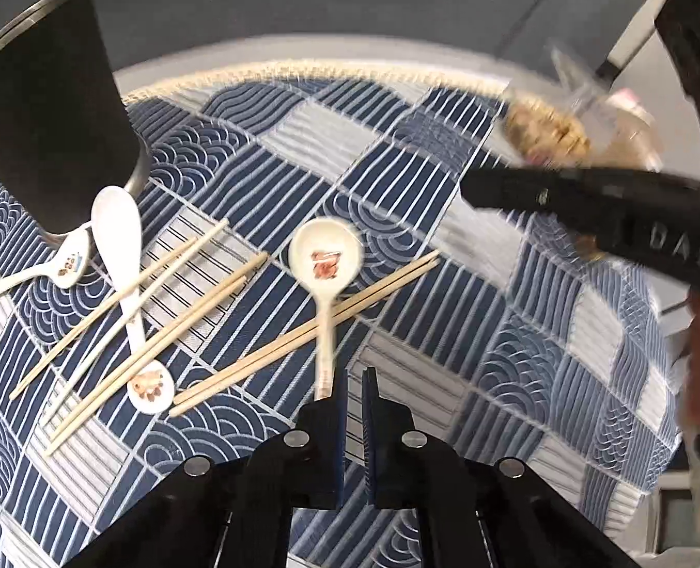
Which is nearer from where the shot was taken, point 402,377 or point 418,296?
point 402,377

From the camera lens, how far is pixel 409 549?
0.149 meters

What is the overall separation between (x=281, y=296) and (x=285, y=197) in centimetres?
7.4

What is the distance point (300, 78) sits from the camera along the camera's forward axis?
0.893 ft

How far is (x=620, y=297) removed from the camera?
25.9 centimetres

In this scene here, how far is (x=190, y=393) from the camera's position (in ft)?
0.527

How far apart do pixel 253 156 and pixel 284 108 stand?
0.215ft

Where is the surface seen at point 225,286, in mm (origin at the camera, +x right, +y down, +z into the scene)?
(-77, 1, 188)

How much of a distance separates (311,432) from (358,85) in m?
0.318

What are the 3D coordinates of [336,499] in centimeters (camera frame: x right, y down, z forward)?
(-0.3, 5.3, 6.6)

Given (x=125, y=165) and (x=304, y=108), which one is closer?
(x=125, y=165)

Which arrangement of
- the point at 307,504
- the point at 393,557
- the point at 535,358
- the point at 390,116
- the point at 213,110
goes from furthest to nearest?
the point at 390,116 > the point at 213,110 > the point at 535,358 > the point at 393,557 > the point at 307,504

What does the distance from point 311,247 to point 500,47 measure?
17.64 inches

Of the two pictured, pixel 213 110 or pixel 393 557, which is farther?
pixel 213 110

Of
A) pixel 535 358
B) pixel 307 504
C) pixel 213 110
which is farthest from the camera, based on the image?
pixel 213 110

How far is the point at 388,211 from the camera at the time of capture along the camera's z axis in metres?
0.230

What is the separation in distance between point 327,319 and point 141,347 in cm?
11.7

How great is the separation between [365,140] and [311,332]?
16.8 cm

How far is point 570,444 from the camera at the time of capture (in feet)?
0.634

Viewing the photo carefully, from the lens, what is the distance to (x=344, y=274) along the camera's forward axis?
0.652 feet

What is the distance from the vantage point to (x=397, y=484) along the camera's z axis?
0.073 metres

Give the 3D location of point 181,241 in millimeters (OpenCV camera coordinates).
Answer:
(-113, -29, 192)

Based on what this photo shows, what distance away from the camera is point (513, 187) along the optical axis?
0.121 metres
